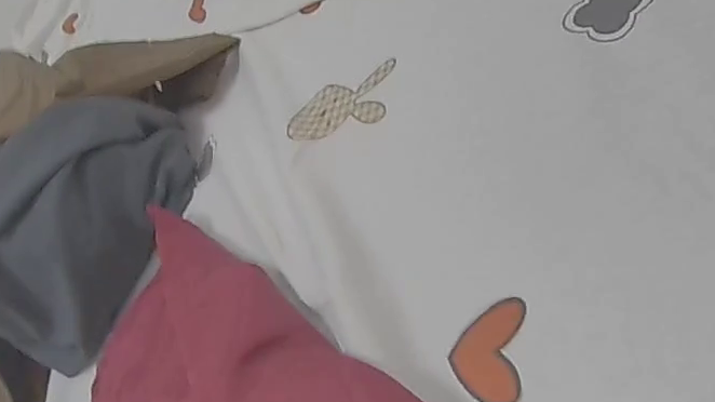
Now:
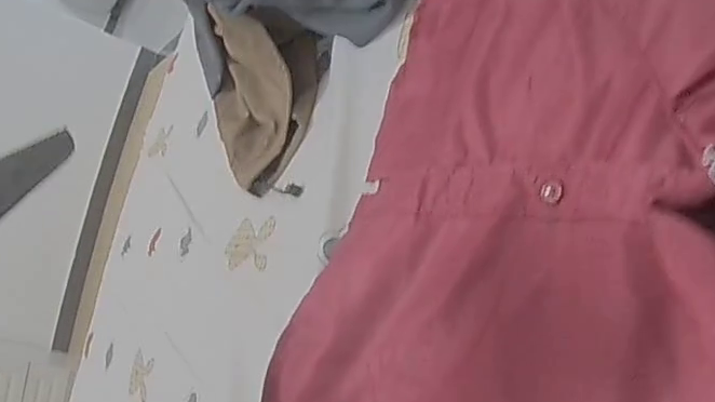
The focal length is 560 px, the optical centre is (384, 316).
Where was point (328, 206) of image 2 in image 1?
out of view
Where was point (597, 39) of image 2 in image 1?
out of view
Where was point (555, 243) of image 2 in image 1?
out of view
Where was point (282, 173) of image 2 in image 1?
out of view
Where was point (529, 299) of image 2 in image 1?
out of view
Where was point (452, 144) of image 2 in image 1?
out of view
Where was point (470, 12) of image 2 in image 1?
[127, 389]
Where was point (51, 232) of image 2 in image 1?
out of view
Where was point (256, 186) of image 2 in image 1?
out of view
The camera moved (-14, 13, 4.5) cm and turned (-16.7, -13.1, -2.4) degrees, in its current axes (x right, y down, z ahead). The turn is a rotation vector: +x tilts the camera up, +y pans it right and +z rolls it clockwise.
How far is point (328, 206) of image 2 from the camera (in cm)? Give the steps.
Same point in image 1: out of view, so can't triangulate
Depth by eye: about 40.2 cm
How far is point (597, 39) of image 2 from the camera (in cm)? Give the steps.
Same point in image 1: out of view, so can't triangulate
Depth by eye: about 25.6 cm
